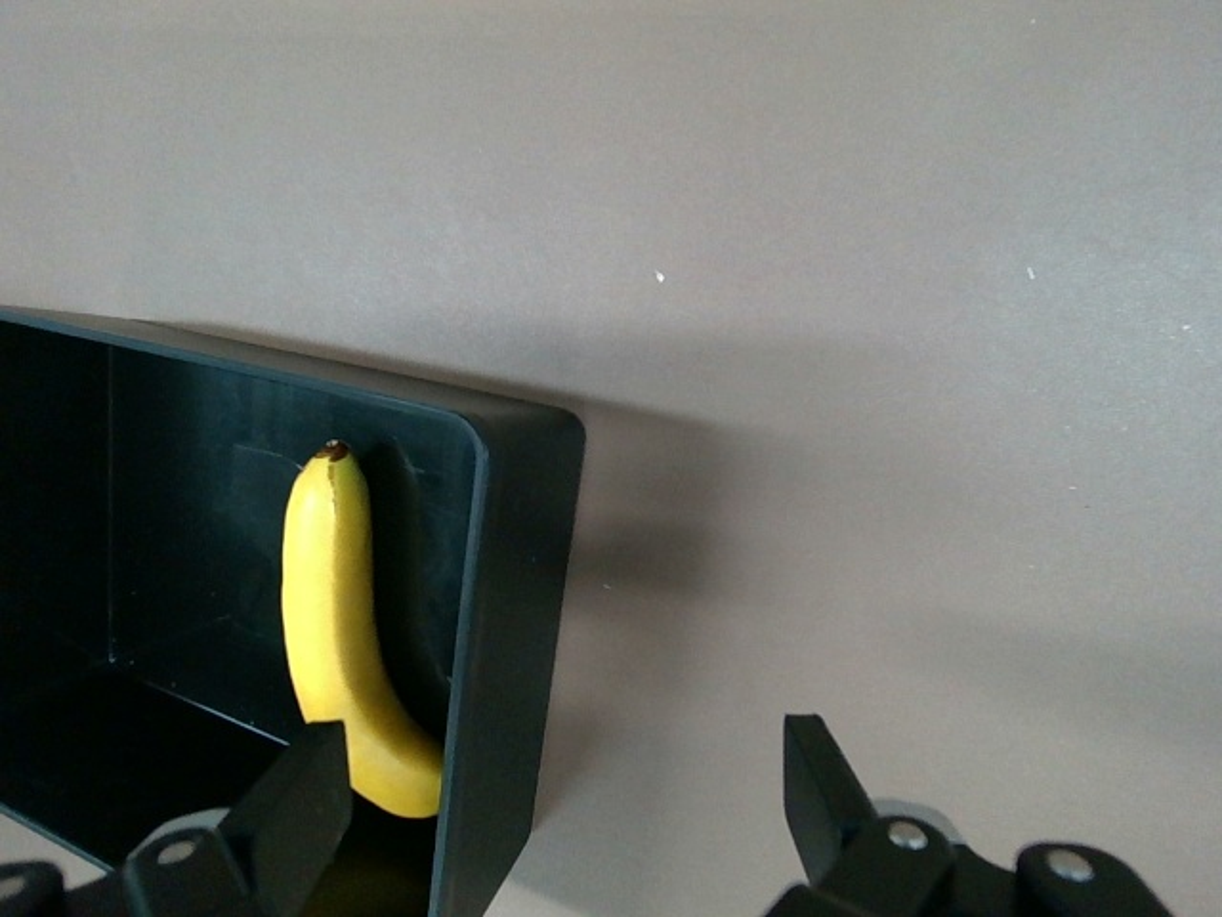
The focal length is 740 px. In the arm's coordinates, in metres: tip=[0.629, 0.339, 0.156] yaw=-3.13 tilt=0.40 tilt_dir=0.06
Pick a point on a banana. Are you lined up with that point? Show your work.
Banana: at (340, 682)
Going straight down, the gripper lands at: (732, 556)
Gap right in the image ≈ -0.175 m
Gap up in the image ≈ -0.066 m
Image right, in the arm's axes = (cos(yaw), sin(yaw)) = (cos(-3.13), sin(-3.13)) = (-1.000, -0.012)
Image up, in the arm's axes = (-sin(yaw), cos(yaw)) = (0.012, -1.000)
Move = gap right × image right + gap up × image up = -0.175 × (-1.000, -0.012) + (-0.066) × (0.012, -1.000) = (0.174, 0.068) m
Target = tip + move = (0.629, 0.339) + (0.174, 0.068) = (0.803, 0.407) m
Length of the move = √(0.174² + 0.068²) = 0.187 m
Lined up (within 0.02 m)? 0.187 ≥ 0.02, so no
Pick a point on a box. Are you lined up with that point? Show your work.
Box: at (159, 440)
Going straight down, the gripper lands at: (732, 556)
Gap right in the image ≈ -0.330 m
Gap up in the image ≈ 0.040 m
Image right, in the arm's axes = (cos(yaw), sin(yaw)) = (cos(-3.13), sin(-3.13)) = (-1.000, -0.012)
Image up, in the arm's axes = (-sin(yaw), cos(yaw)) = (0.012, -1.000)
Move = gap right × image right + gap up × image up = -0.330 × (-1.000, -0.012) + 0.040 × (0.012, -1.000) = (0.330, -0.036) m
Target = tip + move = (0.629, 0.339) + (0.330, -0.036) = (0.959, 0.303) m
Length of the move = √(0.330² + (-0.036)²) = 0.332 m
Lined up (within 0.02 m)? 0.332 ≥ 0.02, so no
